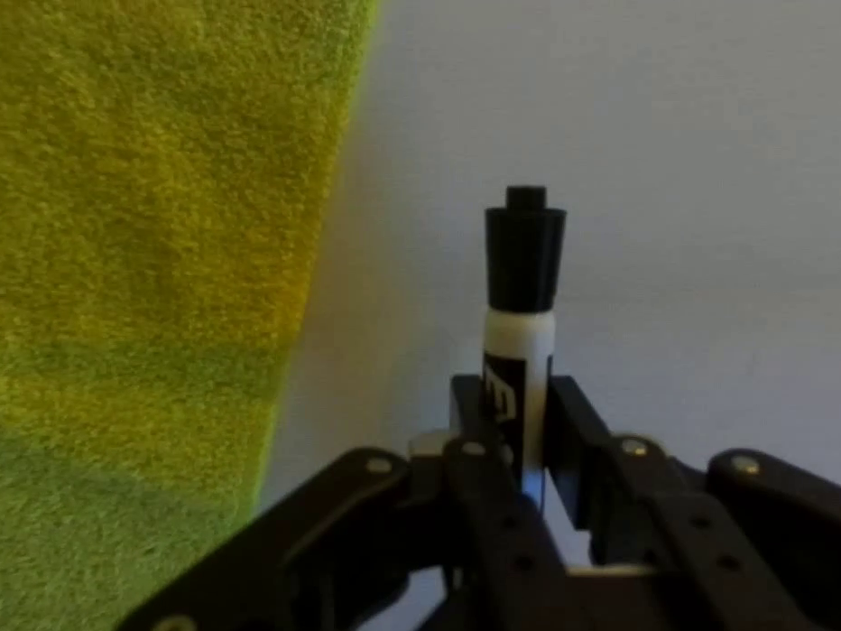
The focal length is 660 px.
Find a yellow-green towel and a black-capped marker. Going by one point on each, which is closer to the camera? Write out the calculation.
Yellow-green towel: at (41, 227), depth ~ 17.4 cm
Black-capped marker: at (523, 263), depth ~ 14.3 cm
Depths: 14.3 < 17.4
Answer: black-capped marker
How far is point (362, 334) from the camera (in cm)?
18.9
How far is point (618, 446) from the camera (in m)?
0.129
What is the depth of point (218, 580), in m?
0.091
